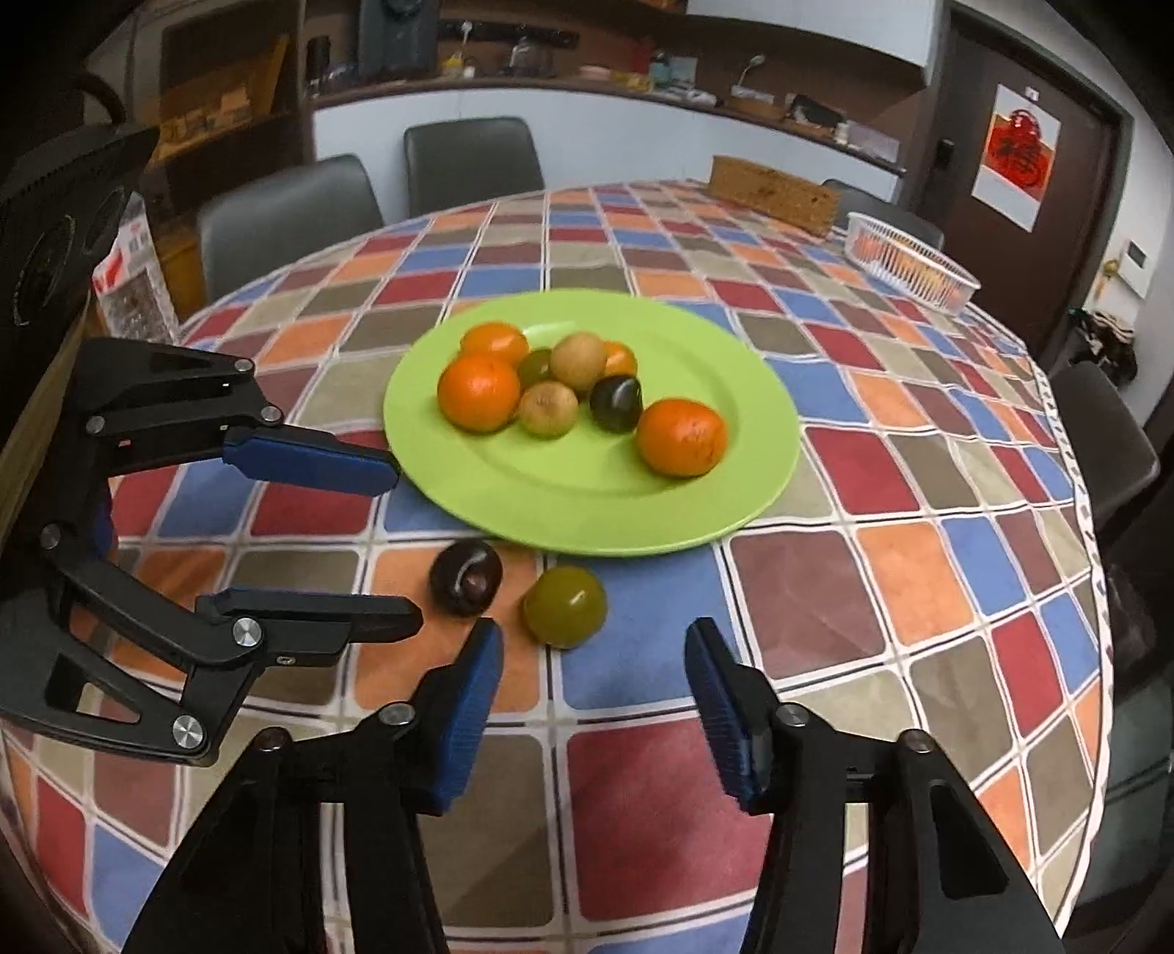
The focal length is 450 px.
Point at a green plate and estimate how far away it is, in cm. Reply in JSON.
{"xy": [661, 507], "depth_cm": 18.4}
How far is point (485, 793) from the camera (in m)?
0.121
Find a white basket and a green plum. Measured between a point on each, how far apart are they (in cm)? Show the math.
White basket: pixel (910, 268), depth ≈ 51.2 cm
Green plum: pixel (566, 606), depth ≈ 14.6 cm
Difference in the image plane ≈ 65.3 cm
Depth difference = 51.2 - 14.6 = 36.6 cm
Total distance = sqrt(difference in the image plane^2 + depth difference^2) = sqrt(65.3^2 + 36.6^2) = 74.9 cm
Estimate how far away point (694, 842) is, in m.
0.115
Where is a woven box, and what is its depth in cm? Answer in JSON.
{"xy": [771, 195], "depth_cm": 66.1}
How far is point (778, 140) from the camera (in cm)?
124.3
